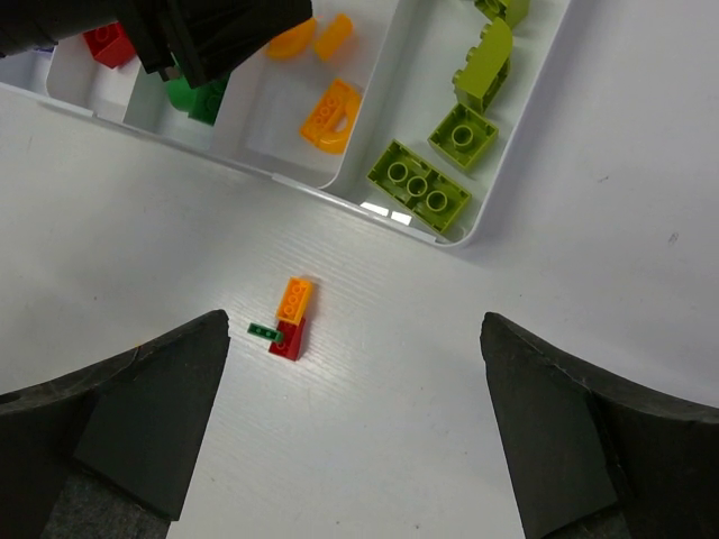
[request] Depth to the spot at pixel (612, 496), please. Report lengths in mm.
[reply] 68 millimeters.
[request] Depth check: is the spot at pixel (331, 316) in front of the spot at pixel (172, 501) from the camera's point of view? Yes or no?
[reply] No.
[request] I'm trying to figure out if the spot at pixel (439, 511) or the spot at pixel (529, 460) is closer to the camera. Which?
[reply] The spot at pixel (529, 460).
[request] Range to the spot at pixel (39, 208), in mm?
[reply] 401 millimeters.
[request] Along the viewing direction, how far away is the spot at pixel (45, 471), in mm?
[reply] 67 millimeters.
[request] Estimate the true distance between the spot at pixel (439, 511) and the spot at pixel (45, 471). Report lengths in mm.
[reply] 289 millimeters.
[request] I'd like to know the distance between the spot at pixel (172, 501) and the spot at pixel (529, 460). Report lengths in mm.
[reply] 88 millimeters.
